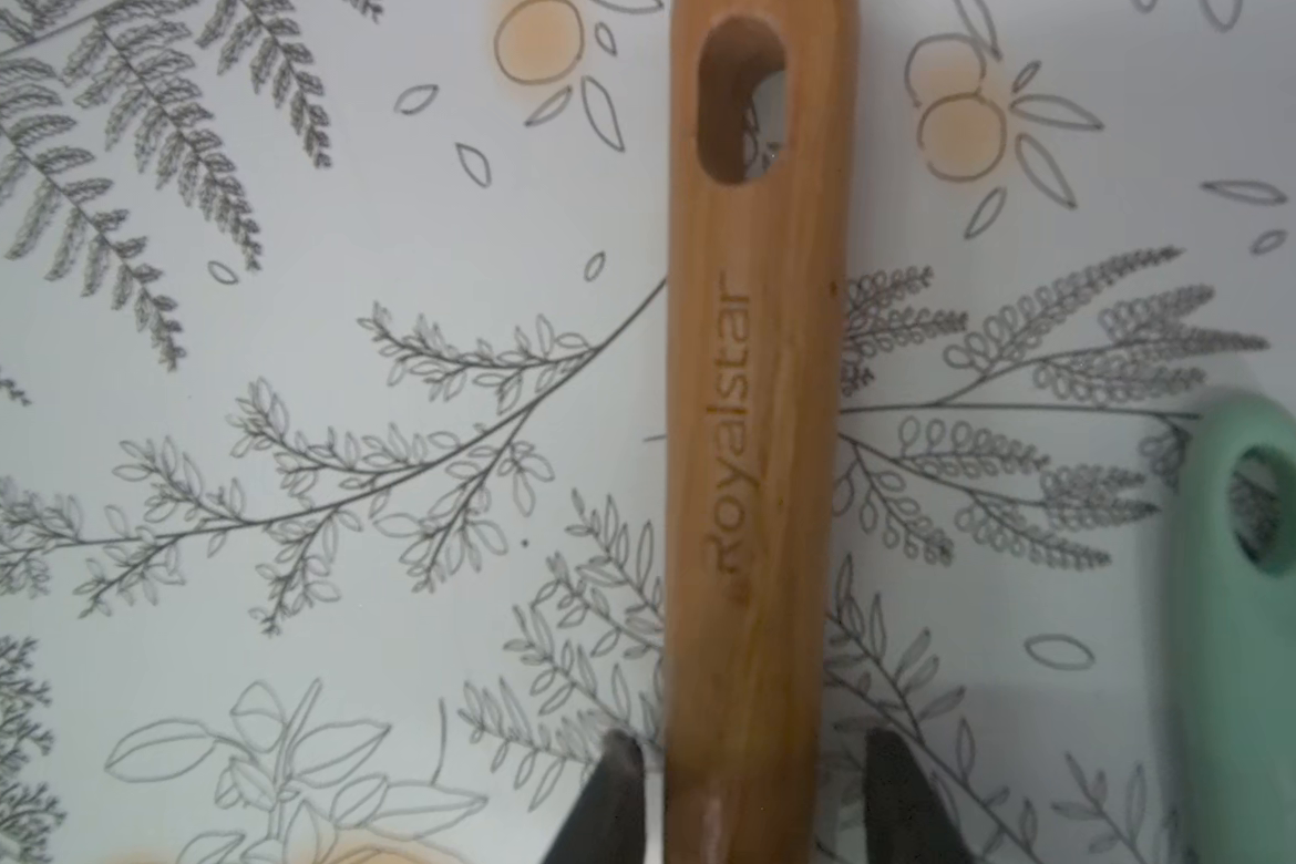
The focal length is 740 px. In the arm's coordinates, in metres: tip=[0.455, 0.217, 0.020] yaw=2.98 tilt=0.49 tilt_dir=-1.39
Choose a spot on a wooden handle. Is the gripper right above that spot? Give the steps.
Wooden handle: at (758, 371)
Going straight down, the gripper lands at: (749, 775)
Gap right in the image ≈ 0.003 m
Gap up in the image ≈ 0.048 m
Image right, in the arm's axes = (cos(yaw), sin(yaw)) = (cos(2.98), sin(2.98)) = (-0.987, 0.161)
Image up, in the arm's axes = (-sin(yaw), cos(yaw)) = (-0.161, -0.987)
Move = gap right · image right + gap up · image up = 0.003 · (-0.987, 0.161) + 0.048 · (-0.161, -0.987) = (-0.011, -0.047) m
Goal = tip + move = (0.455, 0.217) + (-0.011, -0.047) = (0.444, 0.170) m
Length of the move = √((-0.011)² + (-0.047)²) = 0.048 m
Lined up (within 0.02 m)? 0.048 ≥ 0.02, so no
